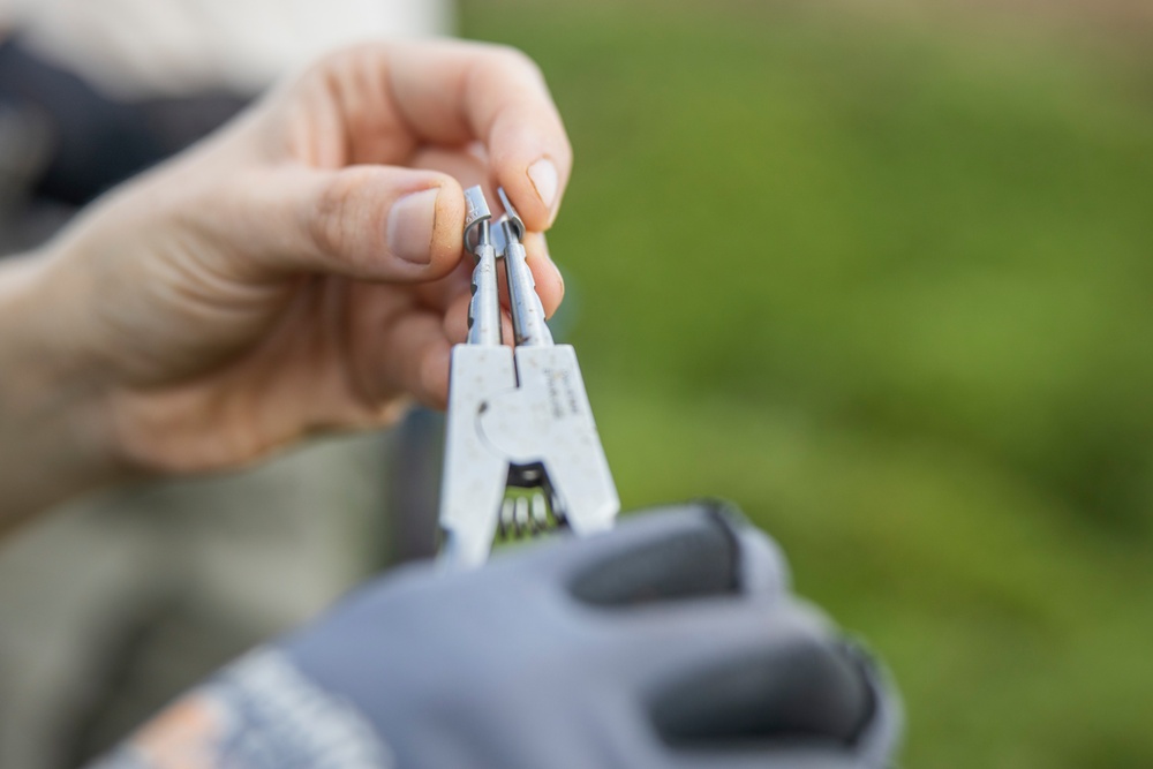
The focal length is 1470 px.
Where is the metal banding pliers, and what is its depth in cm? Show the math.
Location: (517, 412)
Edge pixels: (499, 190), (527, 533)
Size in pixels = sqrt((527 - 499)^2 + (533 - 190)^2) = 344 px
Real size ≈ 8.5 cm
Depth = focal length * real size / size in pixels = 1470 * 8.5 / 344 = 36.3 cm
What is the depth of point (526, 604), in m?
0.394
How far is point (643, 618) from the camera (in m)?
0.399
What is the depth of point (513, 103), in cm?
47.1
